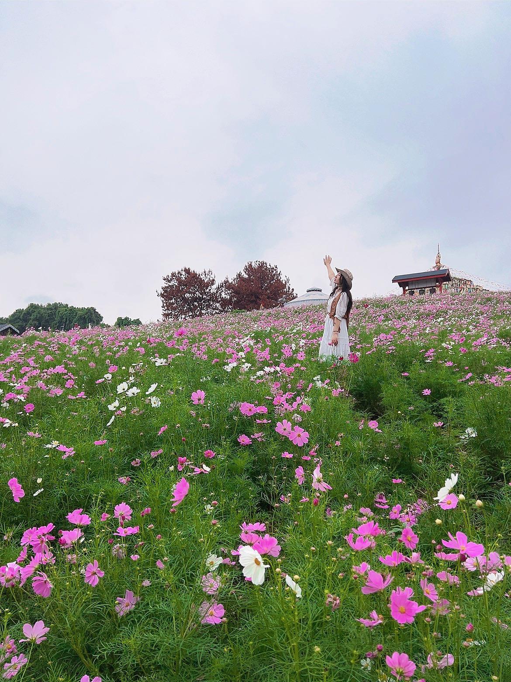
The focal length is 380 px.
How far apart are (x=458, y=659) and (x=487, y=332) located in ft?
23.2

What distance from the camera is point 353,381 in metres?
5.02

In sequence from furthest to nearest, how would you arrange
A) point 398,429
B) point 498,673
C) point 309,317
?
point 309,317
point 398,429
point 498,673

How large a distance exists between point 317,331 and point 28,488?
6.26 m

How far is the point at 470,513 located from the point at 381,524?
74 centimetres

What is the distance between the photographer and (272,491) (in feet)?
8.91

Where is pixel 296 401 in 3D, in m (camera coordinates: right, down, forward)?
(0.34, 0.51, 3.21)

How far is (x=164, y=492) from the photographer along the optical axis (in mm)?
2229

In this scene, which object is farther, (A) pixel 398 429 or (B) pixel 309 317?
(B) pixel 309 317

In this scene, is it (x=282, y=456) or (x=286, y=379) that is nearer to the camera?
(x=282, y=456)

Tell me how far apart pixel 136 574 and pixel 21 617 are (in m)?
0.54

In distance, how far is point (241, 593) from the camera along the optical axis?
177cm

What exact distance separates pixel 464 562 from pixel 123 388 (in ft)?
9.94

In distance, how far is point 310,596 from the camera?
141cm

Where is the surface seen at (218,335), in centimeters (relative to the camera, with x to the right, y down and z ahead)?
(-80, -11, 815)

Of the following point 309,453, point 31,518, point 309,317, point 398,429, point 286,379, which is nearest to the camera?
point 31,518

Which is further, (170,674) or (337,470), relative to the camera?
(337,470)

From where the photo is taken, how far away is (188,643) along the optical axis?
4.43ft

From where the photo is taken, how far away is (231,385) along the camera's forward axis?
409cm

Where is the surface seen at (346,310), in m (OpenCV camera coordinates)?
(1.42, -0.48, 5.95)

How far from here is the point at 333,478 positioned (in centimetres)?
266

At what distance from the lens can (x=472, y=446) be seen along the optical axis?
310 cm

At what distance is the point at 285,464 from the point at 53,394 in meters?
2.70
